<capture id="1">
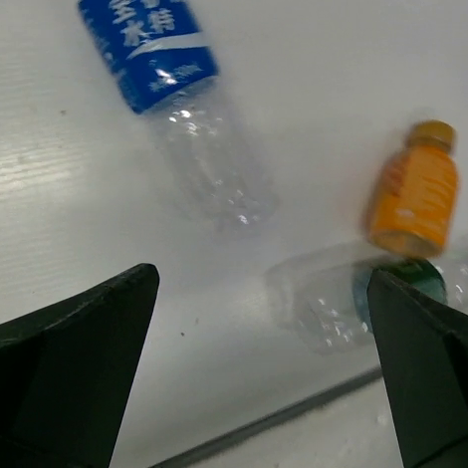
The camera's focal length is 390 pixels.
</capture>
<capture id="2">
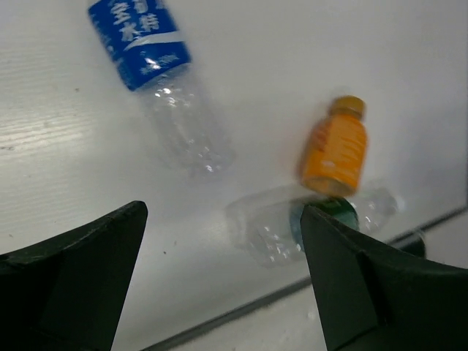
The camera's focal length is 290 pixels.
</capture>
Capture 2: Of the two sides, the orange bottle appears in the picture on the right.
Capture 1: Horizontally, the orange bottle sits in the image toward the right.
